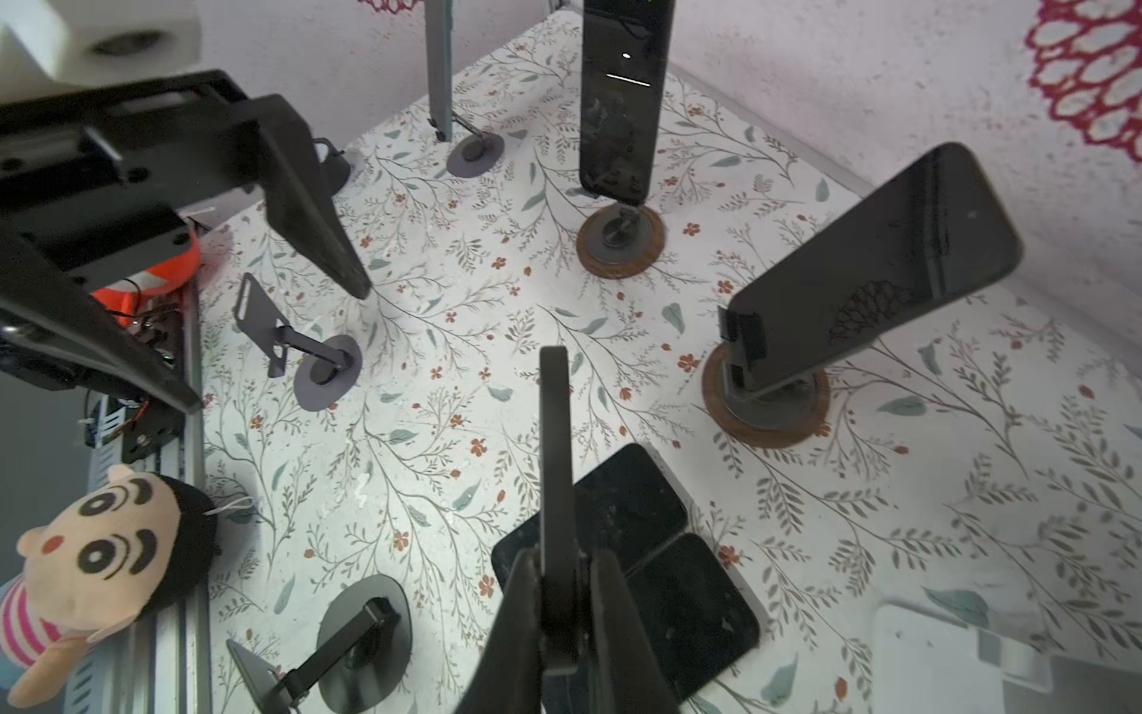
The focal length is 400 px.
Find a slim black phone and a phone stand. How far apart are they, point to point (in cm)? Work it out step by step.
Slim black phone: at (624, 25), depth ≈ 28.7 cm
Phone stand: at (620, 241), depth ≈ 41.0 cm
Gap in the image plane ≈ 11.6 cm
Depth gap = 41.0 − 28.7 = 12.3 cm
Total distance = √(gap in the image plane² + depth gap²) = √(11.6² + 12.3²) = 16.9 cm
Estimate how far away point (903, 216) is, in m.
0.193
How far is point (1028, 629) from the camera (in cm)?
23.2
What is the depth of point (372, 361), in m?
0.439
